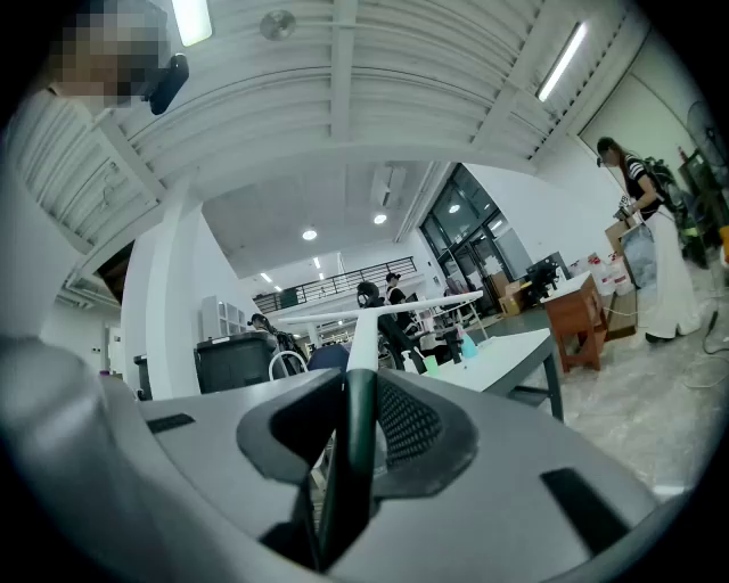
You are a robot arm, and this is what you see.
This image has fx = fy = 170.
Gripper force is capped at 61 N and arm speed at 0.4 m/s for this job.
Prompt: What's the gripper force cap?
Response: The gripper force is capped at 61 N.

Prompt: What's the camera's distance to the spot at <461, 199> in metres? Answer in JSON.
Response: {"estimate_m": 4.15}

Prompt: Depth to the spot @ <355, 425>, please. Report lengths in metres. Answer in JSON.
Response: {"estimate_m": 0.09}

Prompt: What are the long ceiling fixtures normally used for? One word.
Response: Lighting

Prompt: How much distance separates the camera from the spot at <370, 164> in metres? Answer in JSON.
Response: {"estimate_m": 3.87}

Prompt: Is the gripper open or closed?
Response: It looks closed on something

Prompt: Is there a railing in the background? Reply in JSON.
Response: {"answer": "yes"}

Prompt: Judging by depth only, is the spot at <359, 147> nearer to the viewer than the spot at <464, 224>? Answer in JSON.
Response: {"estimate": true}

